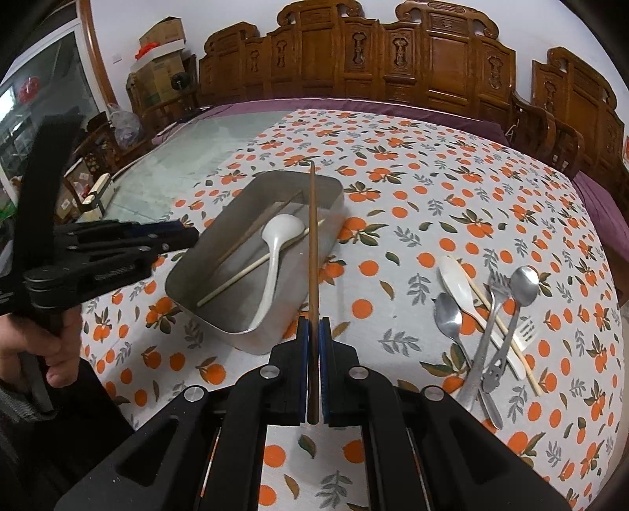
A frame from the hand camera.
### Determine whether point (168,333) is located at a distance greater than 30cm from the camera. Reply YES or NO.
NO

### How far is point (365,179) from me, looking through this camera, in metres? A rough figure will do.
0.36m

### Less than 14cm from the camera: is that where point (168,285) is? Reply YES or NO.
NO

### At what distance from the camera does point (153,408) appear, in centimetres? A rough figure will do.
18cm

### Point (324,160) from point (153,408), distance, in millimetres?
447mm

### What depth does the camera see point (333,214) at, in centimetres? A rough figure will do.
25cm

